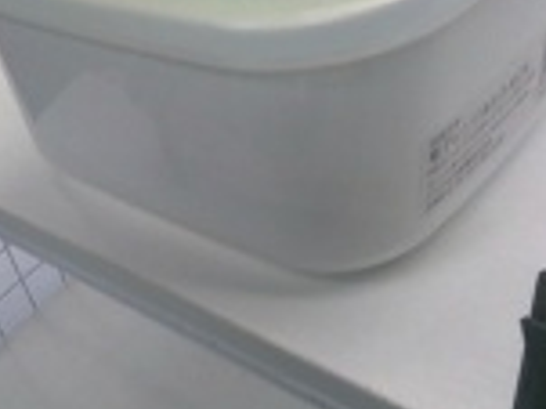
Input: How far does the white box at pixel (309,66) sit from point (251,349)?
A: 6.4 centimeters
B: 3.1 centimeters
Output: A
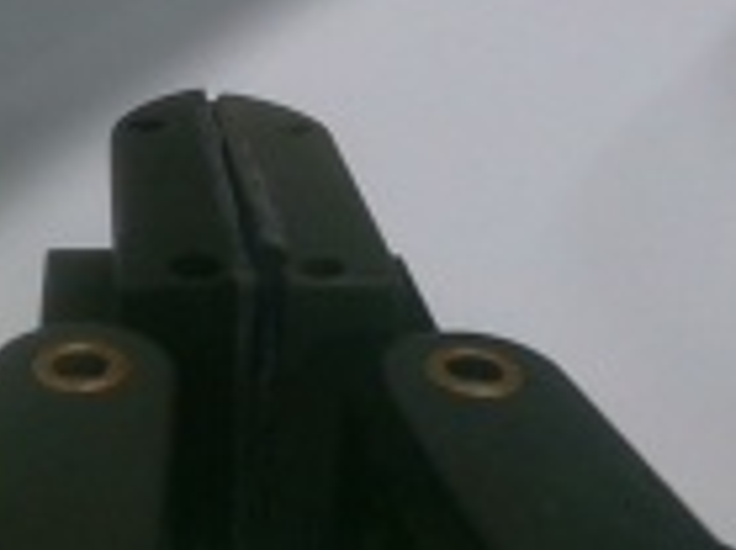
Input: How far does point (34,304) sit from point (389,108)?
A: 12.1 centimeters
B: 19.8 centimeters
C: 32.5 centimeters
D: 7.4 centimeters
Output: D
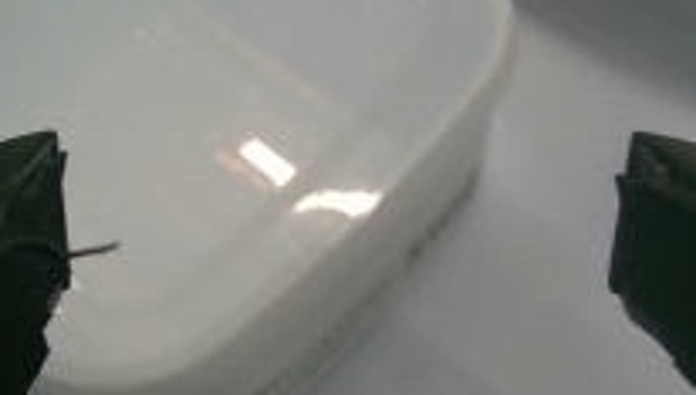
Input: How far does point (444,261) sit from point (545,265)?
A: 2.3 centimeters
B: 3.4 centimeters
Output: A
